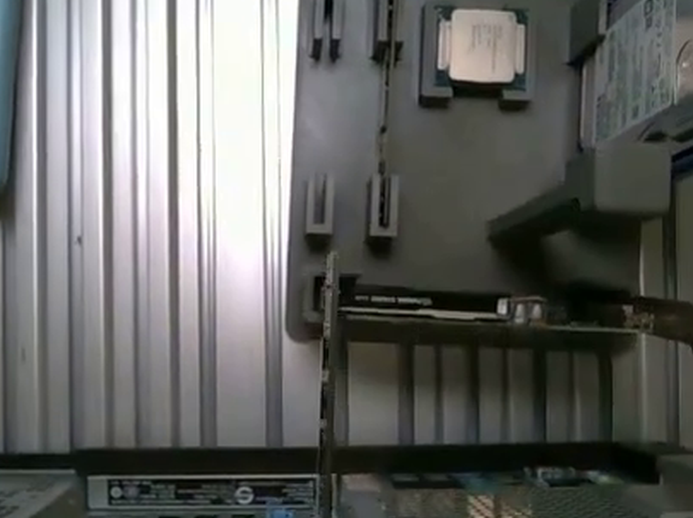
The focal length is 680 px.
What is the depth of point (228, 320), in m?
0.41
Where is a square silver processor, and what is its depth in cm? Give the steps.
Location: (483, 41)
Opposite edges: (438, 47), (524, 47)
Size in the image = 524 - 438 = 86 px
Actual size ≈ 4.9 cm
Depth = focal length × actual size / size in the image = 680 × 4.9 / 86 = 38.7 cm
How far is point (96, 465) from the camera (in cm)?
38.9
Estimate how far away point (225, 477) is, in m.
0.39
